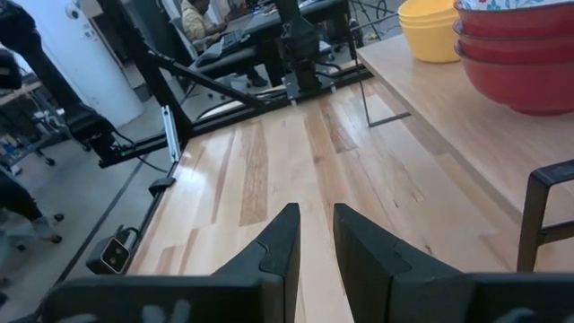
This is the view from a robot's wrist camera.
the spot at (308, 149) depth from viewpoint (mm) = 564
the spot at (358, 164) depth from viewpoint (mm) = 480
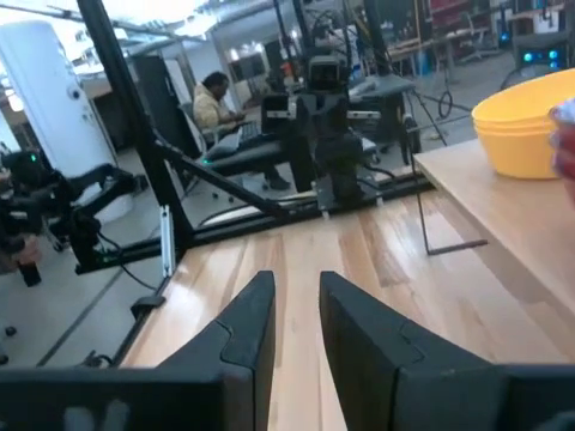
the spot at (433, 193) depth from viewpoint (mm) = 757
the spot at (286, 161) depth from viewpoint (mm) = 1276
